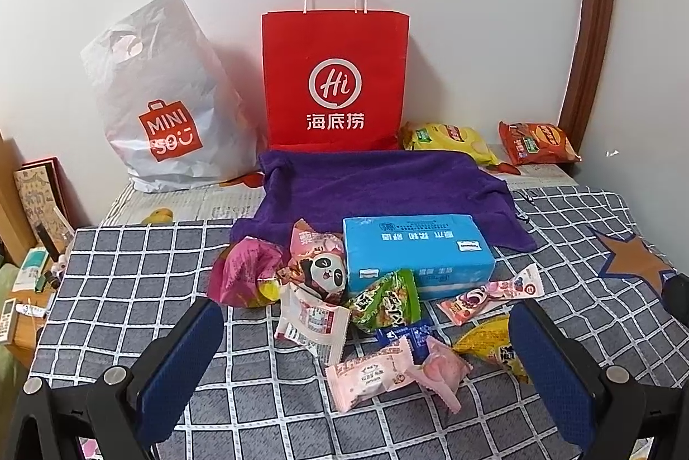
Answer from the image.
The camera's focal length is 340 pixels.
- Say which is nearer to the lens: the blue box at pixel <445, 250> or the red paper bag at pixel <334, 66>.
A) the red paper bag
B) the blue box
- B
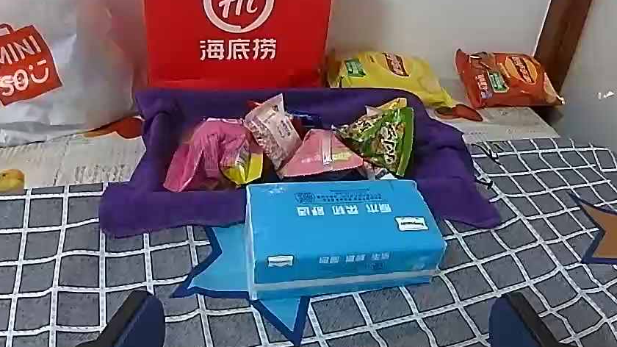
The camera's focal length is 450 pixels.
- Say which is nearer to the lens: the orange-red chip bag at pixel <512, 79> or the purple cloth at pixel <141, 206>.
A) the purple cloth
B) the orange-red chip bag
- A
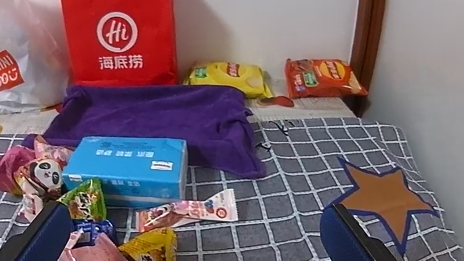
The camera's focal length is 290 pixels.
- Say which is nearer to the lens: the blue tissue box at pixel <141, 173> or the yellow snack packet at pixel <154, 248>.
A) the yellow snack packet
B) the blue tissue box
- A
